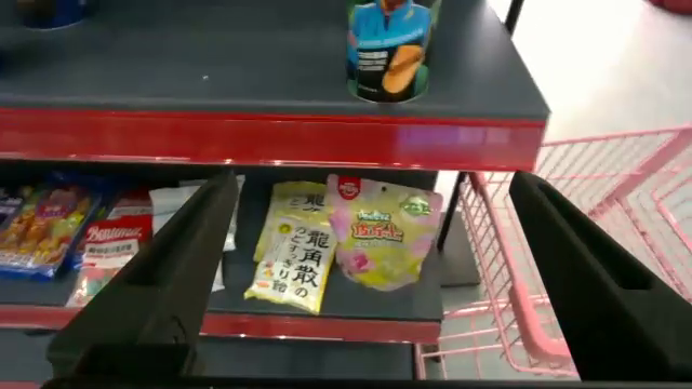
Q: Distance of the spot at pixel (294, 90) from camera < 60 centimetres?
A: yes
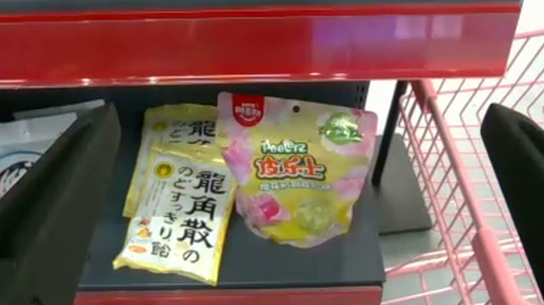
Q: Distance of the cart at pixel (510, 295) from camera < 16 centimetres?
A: no
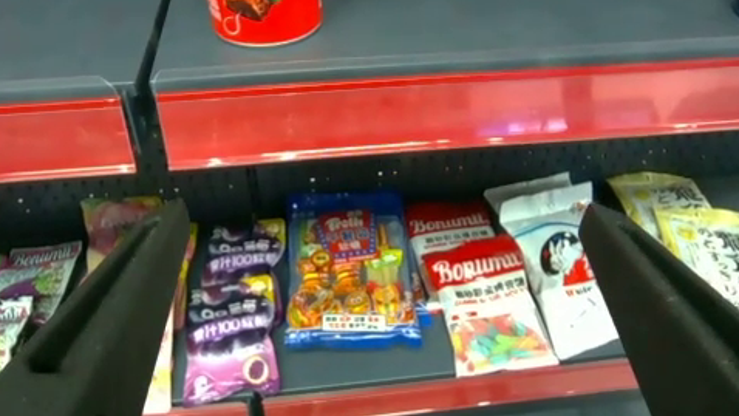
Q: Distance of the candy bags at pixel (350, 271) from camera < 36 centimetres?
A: no
